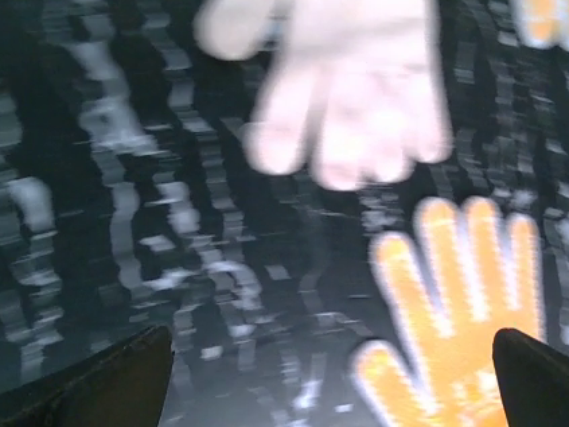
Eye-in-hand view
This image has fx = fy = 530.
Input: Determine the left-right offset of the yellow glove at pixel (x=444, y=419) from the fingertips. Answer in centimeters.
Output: 7 centimetres right
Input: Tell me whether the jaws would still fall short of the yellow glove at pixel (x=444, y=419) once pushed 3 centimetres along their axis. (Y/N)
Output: Y
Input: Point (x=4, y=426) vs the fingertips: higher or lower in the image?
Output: lower
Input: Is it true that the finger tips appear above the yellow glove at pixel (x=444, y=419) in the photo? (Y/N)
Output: Y
